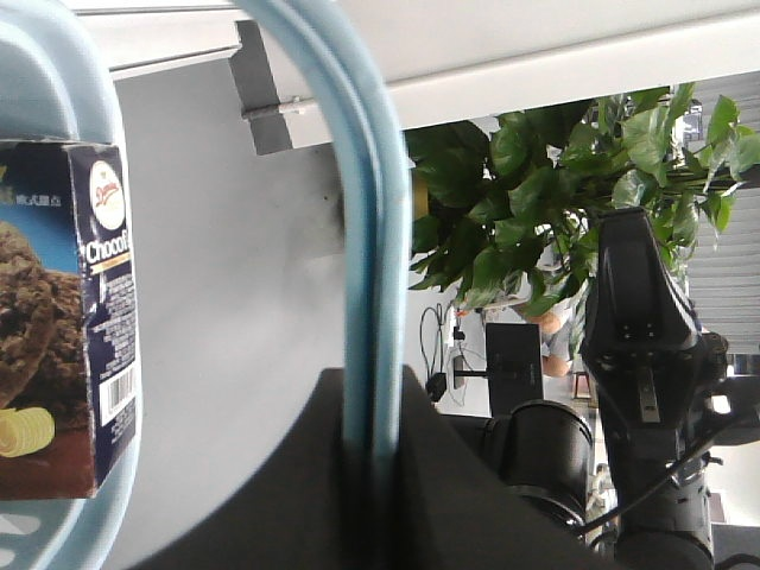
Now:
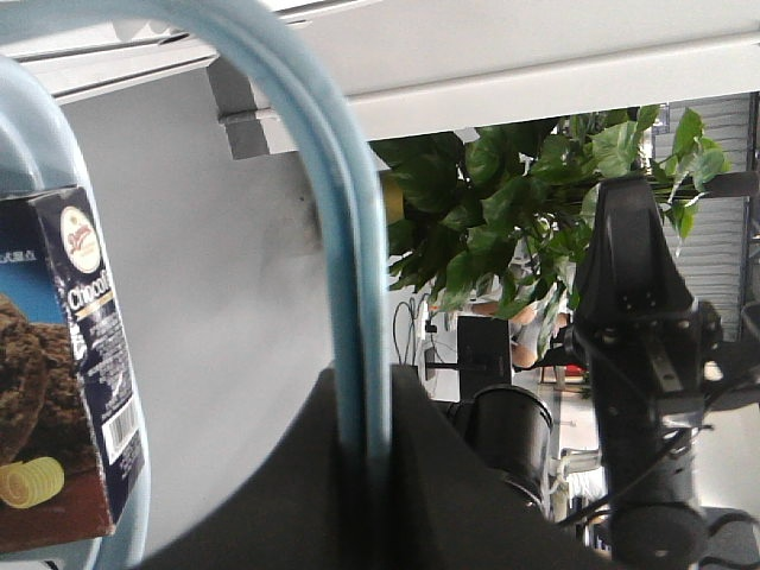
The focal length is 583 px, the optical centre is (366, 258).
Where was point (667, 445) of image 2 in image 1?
moved
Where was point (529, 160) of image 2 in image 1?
[557, 152]
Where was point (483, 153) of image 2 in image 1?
[509, 143]
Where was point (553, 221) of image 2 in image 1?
[584, 217]
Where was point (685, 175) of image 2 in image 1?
[721, 163]
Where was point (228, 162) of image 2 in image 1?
[251, 157]
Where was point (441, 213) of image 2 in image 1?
[466, 207]
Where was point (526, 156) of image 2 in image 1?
[554, 147]
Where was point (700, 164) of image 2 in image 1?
[736, 152]
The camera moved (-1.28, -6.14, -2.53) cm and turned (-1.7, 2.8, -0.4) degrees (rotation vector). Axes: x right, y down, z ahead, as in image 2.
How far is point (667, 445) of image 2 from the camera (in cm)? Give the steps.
Same point in image 1: it moved, so can't triangulate
Depth ≈ 35.5 cm
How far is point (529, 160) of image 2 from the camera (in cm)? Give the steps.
Same point in image 1: (557, 152)
Lens distortion: small
Without the rotation = (557, 152) rotated by (1.7, -2.8, 0.4) degrees = (528, 137)
Disparity in y = 137 - 160 = -23 px
Pixels from centre = 137 - 258 = -121 px
Depth = (focal length * move down - pixels from centre * move ahead) / disparity = (583 * (-6.14) - (-121) * (-2.53)) / (-23) = (-3579.62 - 306.13) / (-23) = -3885.75 / (-23) = 168.9 cm
